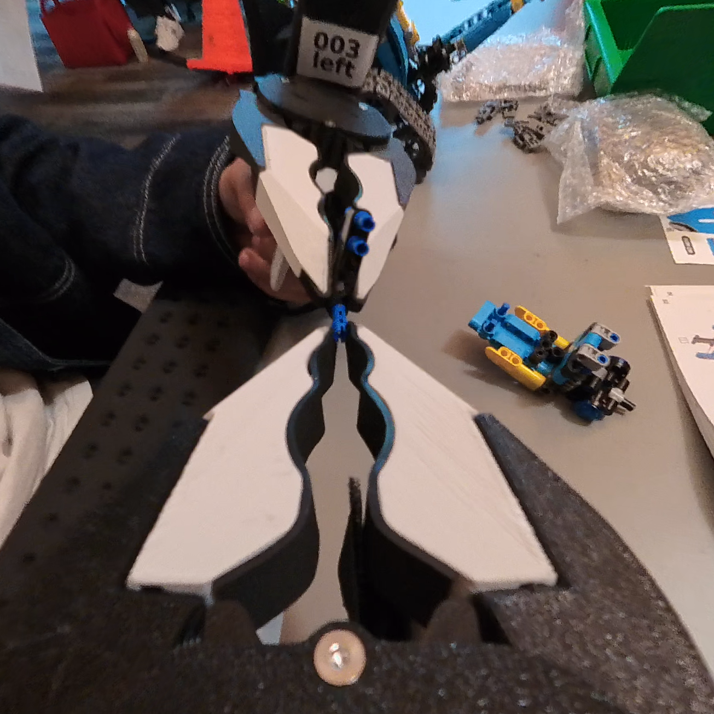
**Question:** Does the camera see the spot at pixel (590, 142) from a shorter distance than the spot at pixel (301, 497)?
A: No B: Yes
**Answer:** A

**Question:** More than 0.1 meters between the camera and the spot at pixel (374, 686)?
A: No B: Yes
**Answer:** A

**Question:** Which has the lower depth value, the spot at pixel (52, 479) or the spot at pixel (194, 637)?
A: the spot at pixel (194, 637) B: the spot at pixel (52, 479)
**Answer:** A

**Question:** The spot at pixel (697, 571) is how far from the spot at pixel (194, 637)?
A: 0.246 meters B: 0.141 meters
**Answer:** A

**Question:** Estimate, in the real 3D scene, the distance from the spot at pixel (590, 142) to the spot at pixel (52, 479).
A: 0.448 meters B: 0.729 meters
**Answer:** A

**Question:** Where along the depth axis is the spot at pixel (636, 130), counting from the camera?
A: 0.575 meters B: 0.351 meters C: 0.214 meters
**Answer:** B

